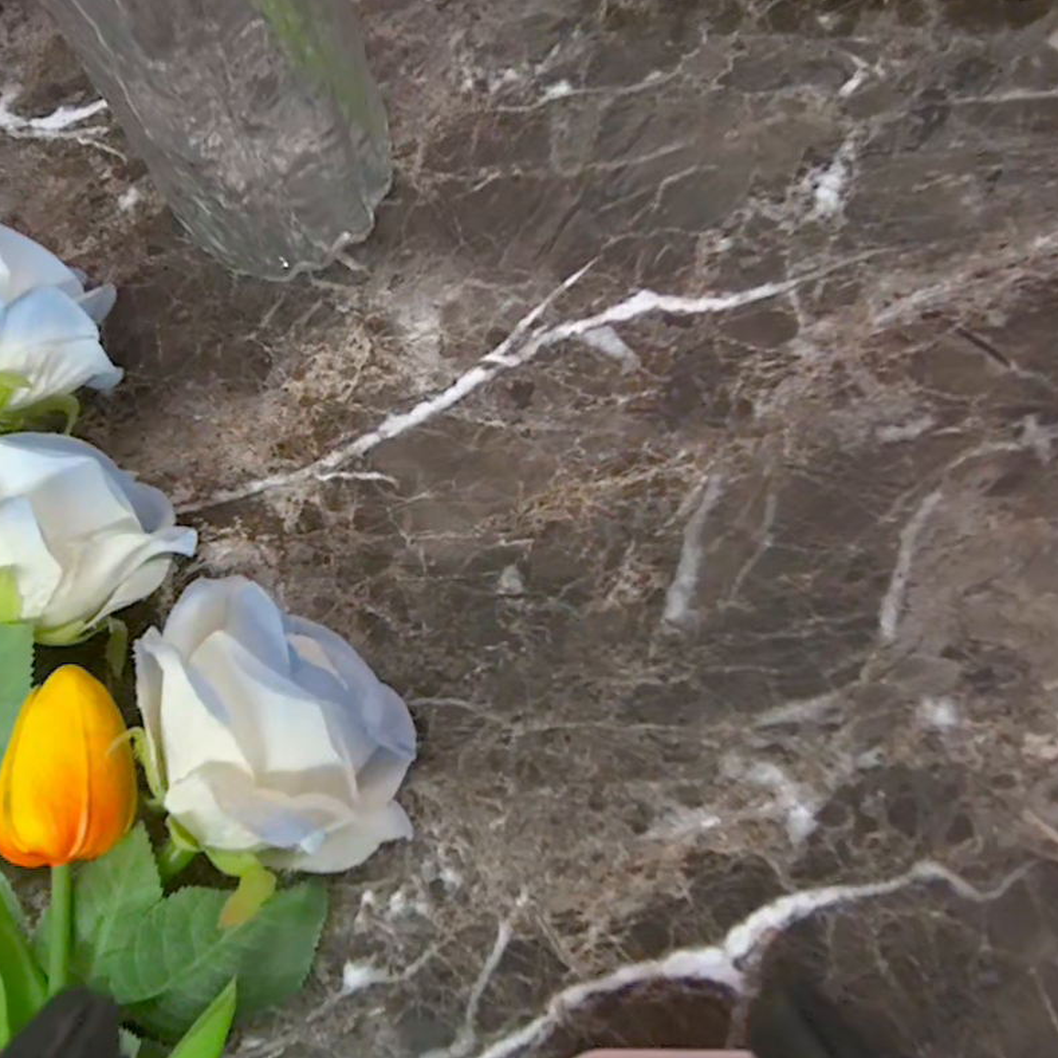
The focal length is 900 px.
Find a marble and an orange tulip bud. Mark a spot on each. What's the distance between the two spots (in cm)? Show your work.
Marble: pixel (916, 570), depth ≈ 23.9 cm
Orange tulip bud: pixel (67, 766), depth ≈ 22.2 cm
Offset in the image plane ≈ 22.3 cm
Depth offset = 23.9 - 22.2 = 1.7 cm
Distance = √(offset in the image plane² + depth offset²) = √(22.3² + 1.7²) = 22.4 cm
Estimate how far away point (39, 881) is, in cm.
25.0
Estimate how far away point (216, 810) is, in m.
0.21
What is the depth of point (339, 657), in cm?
23.6
